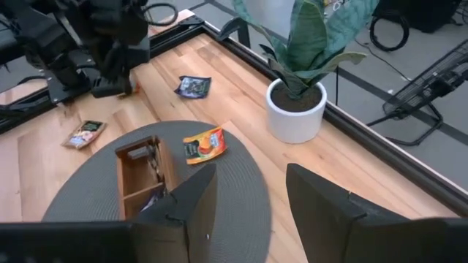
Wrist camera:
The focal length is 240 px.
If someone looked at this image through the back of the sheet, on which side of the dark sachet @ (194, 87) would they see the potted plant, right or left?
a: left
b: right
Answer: a
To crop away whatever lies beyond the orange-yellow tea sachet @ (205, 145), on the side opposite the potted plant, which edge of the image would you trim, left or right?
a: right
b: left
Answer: b
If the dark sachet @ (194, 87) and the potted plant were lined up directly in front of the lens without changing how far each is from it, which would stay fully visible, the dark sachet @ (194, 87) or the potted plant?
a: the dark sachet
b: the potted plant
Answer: b
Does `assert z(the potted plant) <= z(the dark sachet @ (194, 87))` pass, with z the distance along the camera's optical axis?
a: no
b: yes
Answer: b
